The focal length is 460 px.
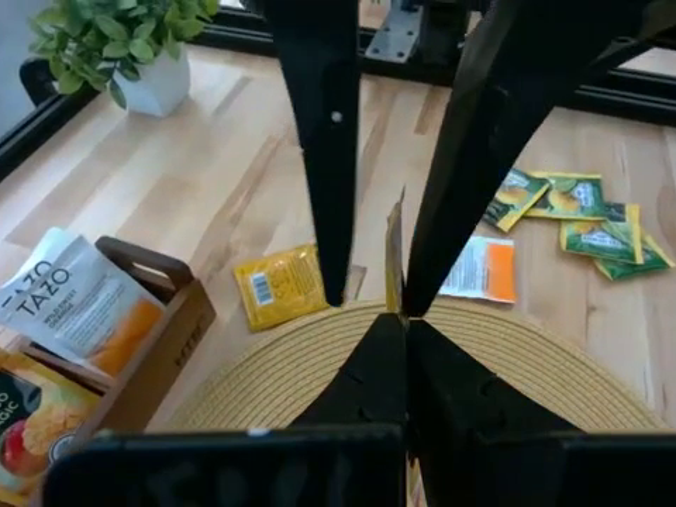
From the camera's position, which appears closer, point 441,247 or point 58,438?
point 441,247

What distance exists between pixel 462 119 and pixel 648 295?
34.7 centimetres

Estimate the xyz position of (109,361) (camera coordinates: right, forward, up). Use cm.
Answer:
(-15.1, 31.0, -7.1)

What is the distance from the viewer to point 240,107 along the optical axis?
516 millimetres

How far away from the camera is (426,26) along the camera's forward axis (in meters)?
0.501

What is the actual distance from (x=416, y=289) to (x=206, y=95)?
1.636 feet

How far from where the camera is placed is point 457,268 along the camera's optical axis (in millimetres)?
367

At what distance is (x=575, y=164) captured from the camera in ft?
1.467

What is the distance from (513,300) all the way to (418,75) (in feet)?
1.029

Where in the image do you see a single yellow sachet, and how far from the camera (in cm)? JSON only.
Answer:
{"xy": [282, 286], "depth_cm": 36.1}

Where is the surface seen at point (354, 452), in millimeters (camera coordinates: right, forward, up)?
(1, 36, -16)

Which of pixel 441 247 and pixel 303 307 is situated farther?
pixel 303 307

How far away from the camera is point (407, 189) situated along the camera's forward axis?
0.432 metres

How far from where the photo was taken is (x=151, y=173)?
0.454m

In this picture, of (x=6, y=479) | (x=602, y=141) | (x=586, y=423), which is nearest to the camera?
(x=6, y=479)

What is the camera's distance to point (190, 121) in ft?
1.651

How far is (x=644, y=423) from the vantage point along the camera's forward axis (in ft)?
0.940

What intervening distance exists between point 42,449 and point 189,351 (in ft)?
0.322
